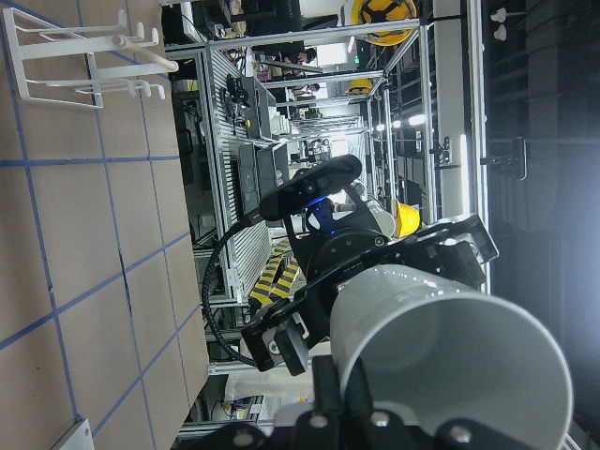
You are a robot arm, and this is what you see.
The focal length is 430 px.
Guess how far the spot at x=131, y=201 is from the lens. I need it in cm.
100.5 cm.
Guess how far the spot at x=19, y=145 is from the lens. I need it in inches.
25.4 in.
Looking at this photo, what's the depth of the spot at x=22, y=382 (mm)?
613 mm.
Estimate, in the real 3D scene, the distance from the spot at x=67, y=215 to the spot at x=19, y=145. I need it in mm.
147 mm.
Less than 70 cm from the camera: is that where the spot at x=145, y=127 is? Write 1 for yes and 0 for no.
0
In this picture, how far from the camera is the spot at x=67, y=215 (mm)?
751 mm.
